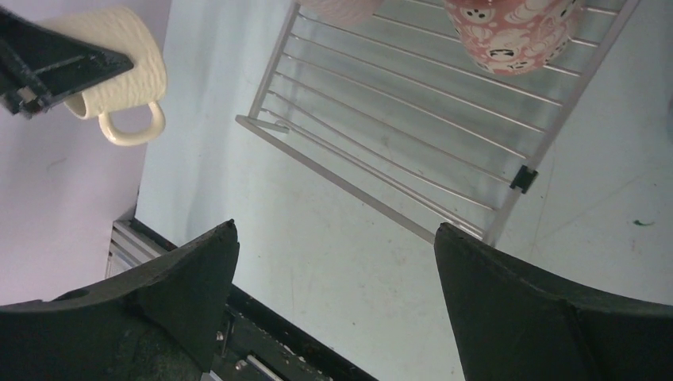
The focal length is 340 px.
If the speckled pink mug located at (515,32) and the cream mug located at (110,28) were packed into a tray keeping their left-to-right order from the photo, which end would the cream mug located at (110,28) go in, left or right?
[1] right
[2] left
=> [2] left
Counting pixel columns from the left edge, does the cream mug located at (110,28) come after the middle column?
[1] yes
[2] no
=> [2] no
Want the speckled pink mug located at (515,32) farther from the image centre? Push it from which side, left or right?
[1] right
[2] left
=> [2] left
